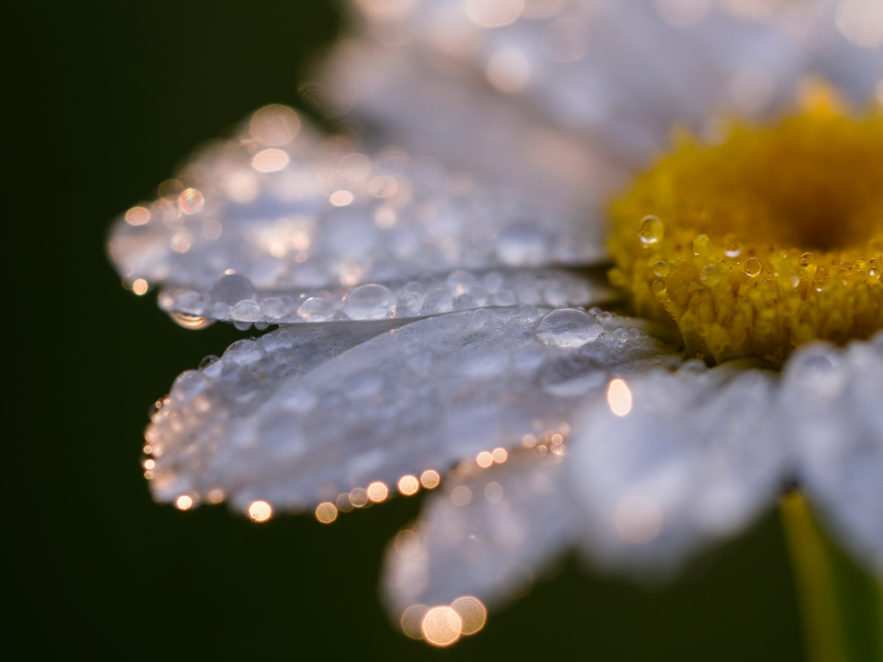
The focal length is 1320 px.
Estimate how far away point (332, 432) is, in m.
0.036
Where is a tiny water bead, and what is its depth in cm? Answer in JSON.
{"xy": [568, 328], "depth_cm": 4.0}
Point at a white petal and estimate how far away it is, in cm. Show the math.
Location: (388, 403)
Edges: (158, 460), (660, 343)
Size in the image = sqrt((660 - 158)**2 + (460 - 343)**2) = 515 px
Real size ~ 1.5 cm
Distance = focal length * real size / size in the image = 1320 * 1.5 / 515 = 3.8 cm
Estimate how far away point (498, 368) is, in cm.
3.8
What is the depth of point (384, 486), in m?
0.035
